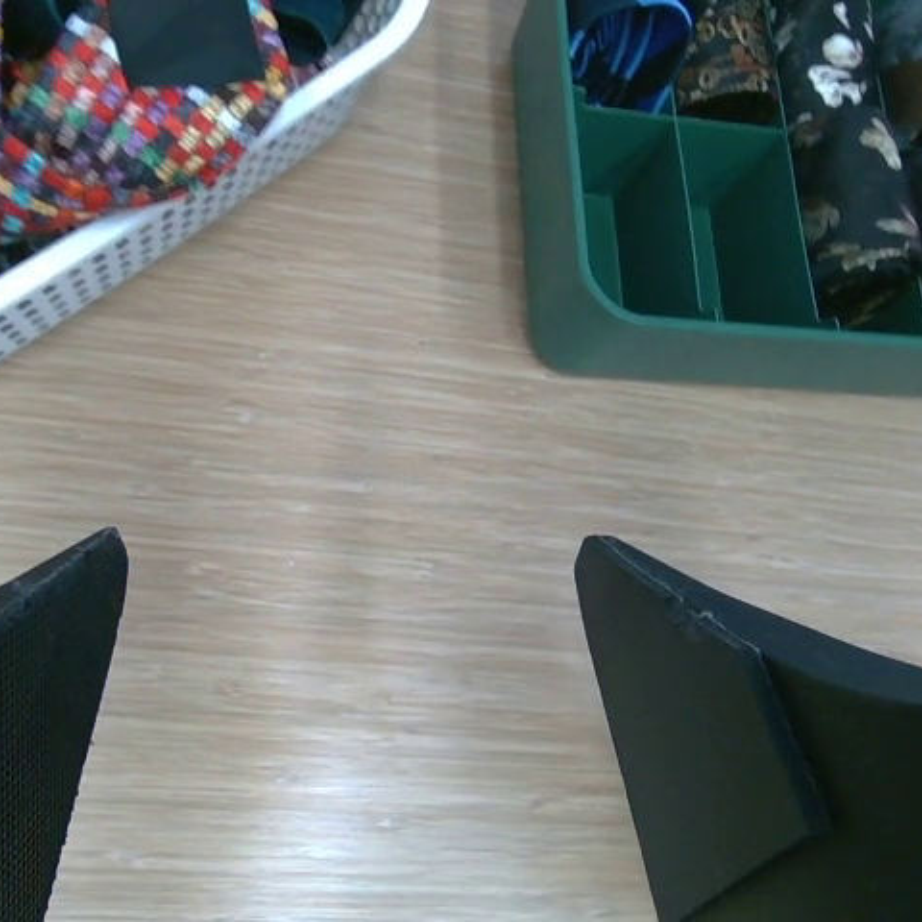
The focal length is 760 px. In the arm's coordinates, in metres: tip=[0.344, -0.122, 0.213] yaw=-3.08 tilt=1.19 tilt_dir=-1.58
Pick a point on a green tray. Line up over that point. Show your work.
Green tray: at (661, 219)
Spot straight below the gripper: (289, 636)
Offset right in the image ≈ 0.171 m
Offset up in the image ≈ 0.195 m
Image right, in the arm's axes = (cos(yaw), sin(yaw)) = (cos(-3.08), sin(-3.08)) = (-0.998, -0.062)
Image up, in the arm's axes = (-sin(yaw), cos(yaw)) = (0.062, -0.998)
Move = offset right × image right + offset up × image up = 0.171 × (-0.998, -0.062) + 0.195 × (0.062, -0.998) = (-0.159, -0.205) m
Goal = tip + move = (0.344, -0.122) + (-0.159, -0.205) = (0.185, -0.327) m
Distance to move = √((-0.159)² + (-0.205)²) = 0.259 m
Already lined up (within 0.02 m)? 0.259 ≥ 0.02, so no
